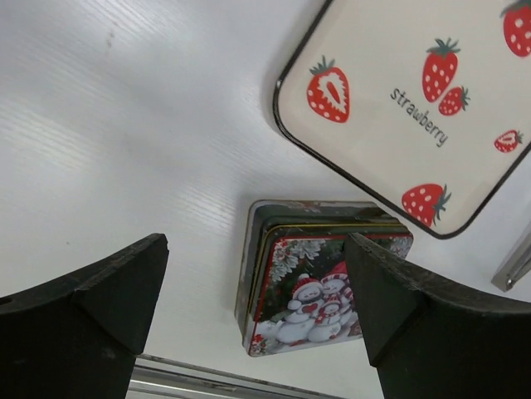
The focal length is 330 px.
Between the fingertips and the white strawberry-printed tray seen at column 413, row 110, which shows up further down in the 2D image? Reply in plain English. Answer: In the 2D image, the fingertips appear further down.
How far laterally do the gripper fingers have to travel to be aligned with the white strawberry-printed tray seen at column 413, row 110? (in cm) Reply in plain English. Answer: 17.2 cm to the right to line up with the white strawberry-printed tray.
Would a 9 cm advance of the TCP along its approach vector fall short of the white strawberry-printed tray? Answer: yep
